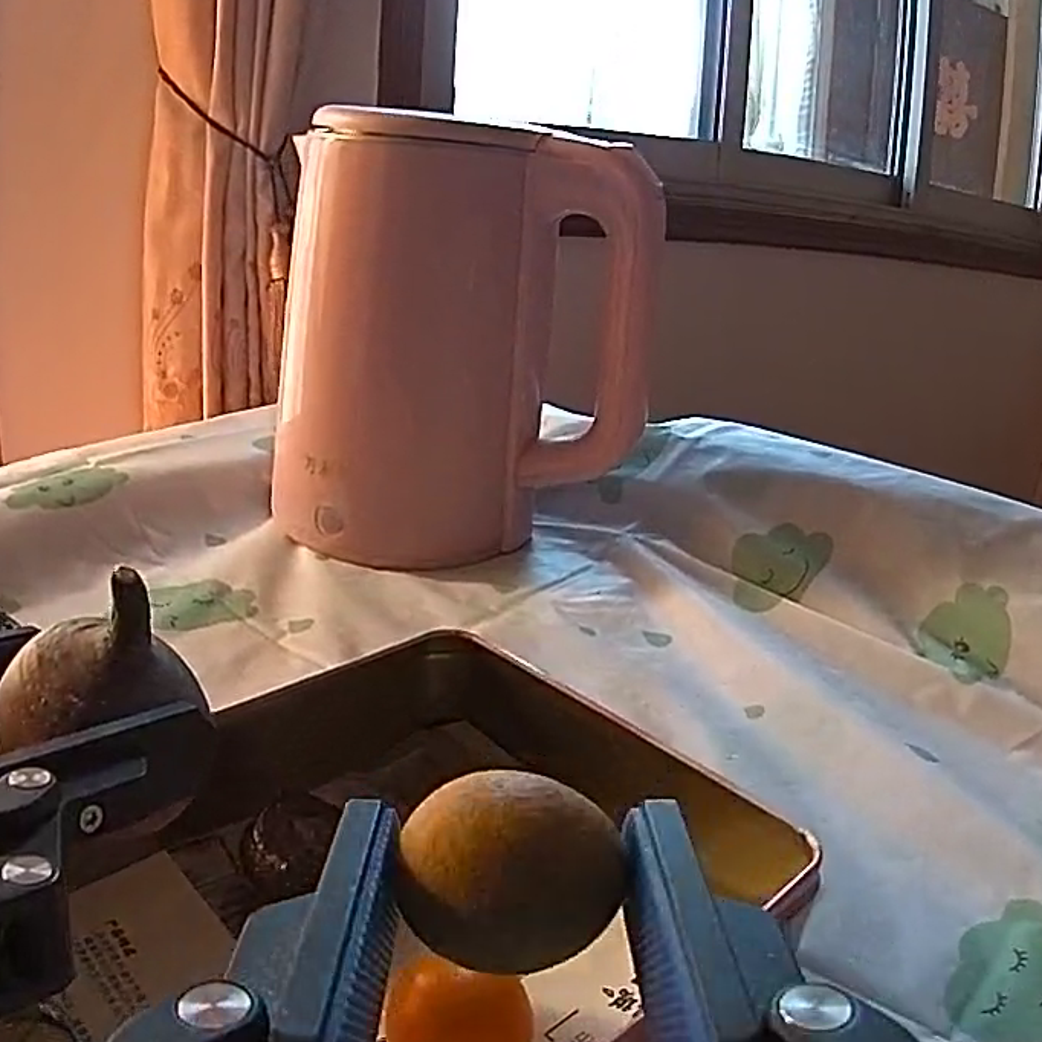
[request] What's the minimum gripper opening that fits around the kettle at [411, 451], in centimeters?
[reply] 17.2 cm
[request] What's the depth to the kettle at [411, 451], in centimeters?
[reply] 43.5 cm
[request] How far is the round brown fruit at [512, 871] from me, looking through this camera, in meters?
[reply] 0.105 m
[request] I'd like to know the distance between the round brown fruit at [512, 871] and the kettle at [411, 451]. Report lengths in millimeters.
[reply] 346 mm
